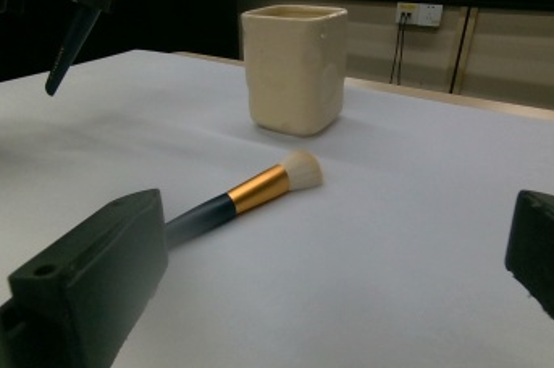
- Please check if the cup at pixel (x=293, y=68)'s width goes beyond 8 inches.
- nope
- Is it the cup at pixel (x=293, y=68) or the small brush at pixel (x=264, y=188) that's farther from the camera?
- the cup
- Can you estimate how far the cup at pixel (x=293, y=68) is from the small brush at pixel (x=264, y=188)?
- about 11.8 centimeters
